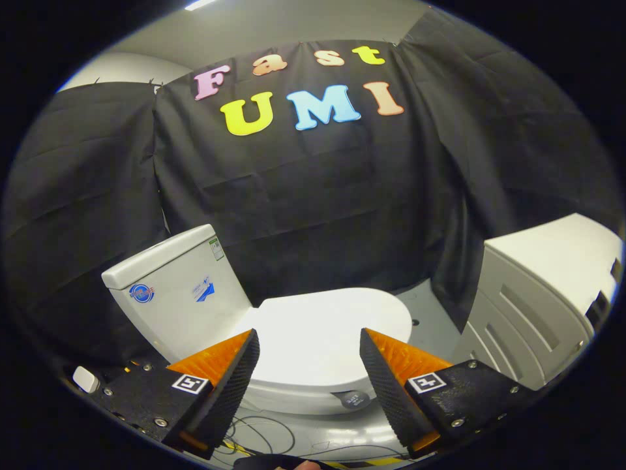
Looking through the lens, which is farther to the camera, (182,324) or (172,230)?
(172,230)

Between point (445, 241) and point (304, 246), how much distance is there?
76.5cm

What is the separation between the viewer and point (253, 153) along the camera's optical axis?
39.66 inches

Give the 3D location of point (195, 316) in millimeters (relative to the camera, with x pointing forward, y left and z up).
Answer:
(407, 272, -212)

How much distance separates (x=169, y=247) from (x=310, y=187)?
757 mm

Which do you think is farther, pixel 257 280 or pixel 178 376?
pixel 257 280

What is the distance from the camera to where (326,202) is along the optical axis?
103.3cm

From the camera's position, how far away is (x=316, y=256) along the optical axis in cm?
109.4

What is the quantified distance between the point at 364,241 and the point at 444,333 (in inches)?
25.52

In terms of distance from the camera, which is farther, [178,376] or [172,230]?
[172,230]

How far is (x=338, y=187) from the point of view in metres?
1.019

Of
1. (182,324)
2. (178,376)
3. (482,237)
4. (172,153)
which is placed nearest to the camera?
(178,376)

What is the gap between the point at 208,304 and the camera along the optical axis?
0.456 m

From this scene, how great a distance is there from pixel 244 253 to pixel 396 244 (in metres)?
0.816

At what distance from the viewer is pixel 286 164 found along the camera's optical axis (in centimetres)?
101.1

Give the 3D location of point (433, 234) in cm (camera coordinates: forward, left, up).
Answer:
(106.2, -67.1, 0.8)

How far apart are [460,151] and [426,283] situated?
2.813 feet

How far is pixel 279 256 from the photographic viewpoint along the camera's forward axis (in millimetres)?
1107

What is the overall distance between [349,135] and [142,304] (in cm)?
112.2

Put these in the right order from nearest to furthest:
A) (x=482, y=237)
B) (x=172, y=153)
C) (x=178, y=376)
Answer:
(x=178, y=376)
(x=482, y=237)
(x=172, y=153)

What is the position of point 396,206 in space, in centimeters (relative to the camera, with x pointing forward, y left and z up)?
(103.4, -43.0, 17.1)

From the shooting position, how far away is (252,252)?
1.110 meters

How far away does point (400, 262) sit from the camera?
109.9 centimetres
